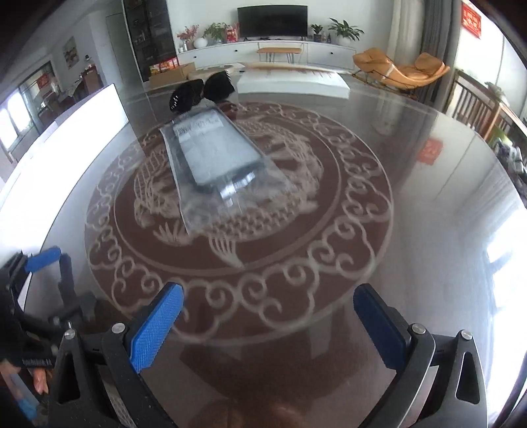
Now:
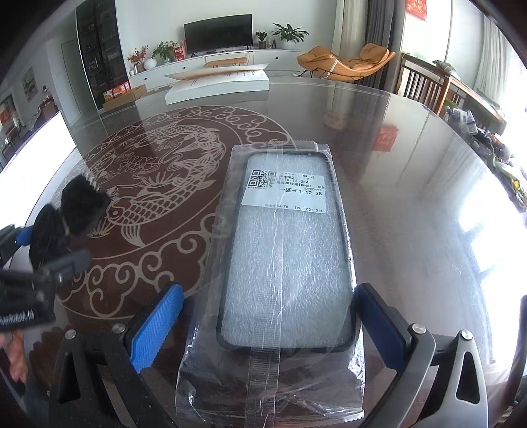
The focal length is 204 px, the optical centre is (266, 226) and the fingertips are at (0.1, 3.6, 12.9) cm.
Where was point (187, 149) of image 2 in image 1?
[278, 157]
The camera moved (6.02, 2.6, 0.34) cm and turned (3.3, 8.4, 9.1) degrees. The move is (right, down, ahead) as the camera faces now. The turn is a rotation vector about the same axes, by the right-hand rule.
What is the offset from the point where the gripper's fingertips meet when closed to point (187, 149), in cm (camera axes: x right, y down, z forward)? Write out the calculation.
Match in image 1: (278, 157)
Lens distortion: too large to triangulate
Estimated depth ~ 20.2 cm
Right of the camera ~ -8.8 cm
Down from the camera ~ -8.5 cm
Offset = (right, down, depth) - fingertips = (-8.8, -8.5, 20.2) - (0.1, 3.6, 12.9) = (-8.9, -12.1, 7.3) cm
If I closed now, would that point be between the fingertips? no
